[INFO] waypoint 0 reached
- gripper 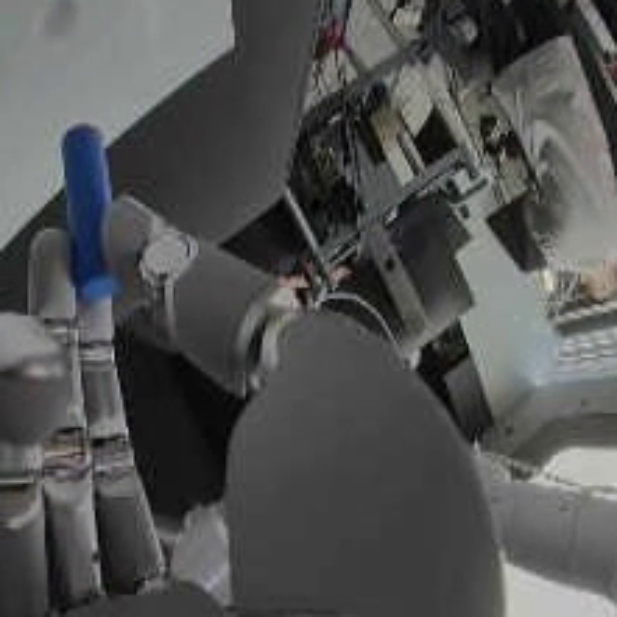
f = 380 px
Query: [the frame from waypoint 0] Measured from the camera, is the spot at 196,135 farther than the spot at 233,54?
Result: Yes
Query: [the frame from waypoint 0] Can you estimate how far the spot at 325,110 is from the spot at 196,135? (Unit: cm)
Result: 104.8
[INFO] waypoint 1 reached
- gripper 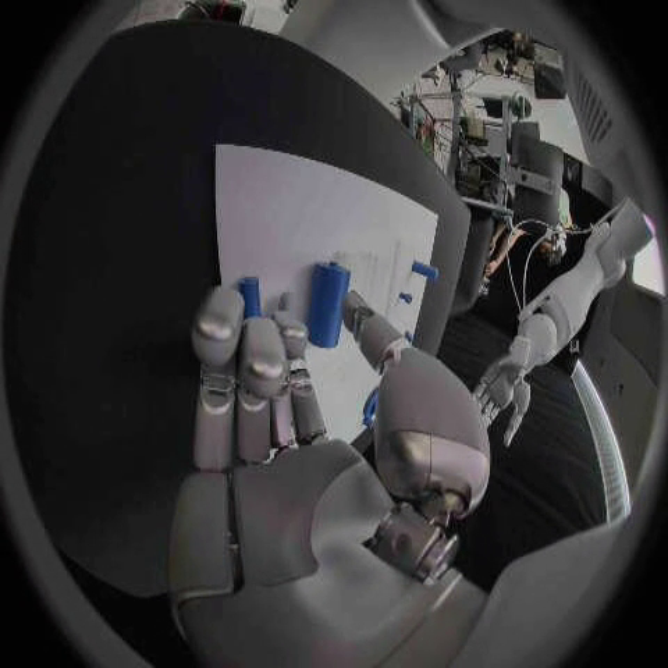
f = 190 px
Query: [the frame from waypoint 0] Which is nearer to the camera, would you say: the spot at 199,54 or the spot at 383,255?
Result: spot at 199,54
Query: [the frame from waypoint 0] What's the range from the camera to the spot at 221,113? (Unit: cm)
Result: 29.0
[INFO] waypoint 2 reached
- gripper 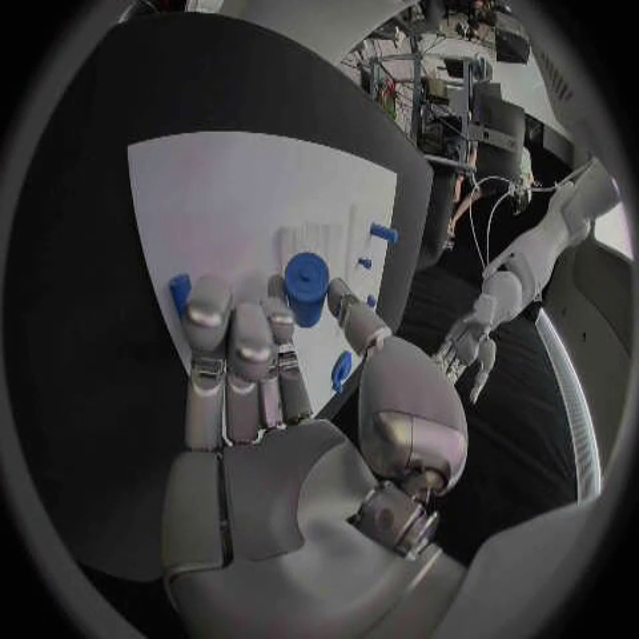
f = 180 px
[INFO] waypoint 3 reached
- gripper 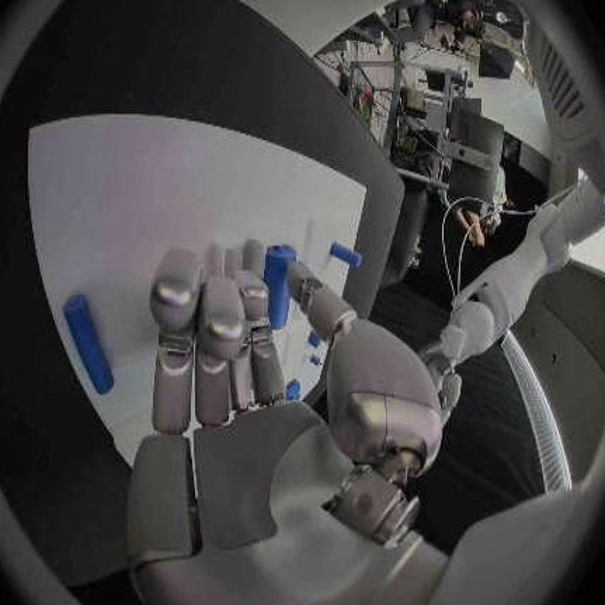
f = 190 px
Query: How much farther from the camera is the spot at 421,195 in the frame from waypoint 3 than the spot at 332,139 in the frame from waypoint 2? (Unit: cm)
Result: 96.1
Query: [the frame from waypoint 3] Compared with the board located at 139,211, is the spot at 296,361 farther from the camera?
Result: Yes
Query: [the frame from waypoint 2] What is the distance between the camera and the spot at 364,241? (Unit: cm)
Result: 26.0
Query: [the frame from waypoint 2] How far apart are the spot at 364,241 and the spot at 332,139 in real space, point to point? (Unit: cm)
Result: 13.3
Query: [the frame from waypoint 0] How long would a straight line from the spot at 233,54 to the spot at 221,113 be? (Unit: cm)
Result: 6.1
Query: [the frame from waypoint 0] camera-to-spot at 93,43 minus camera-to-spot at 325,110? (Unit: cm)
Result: -110.4
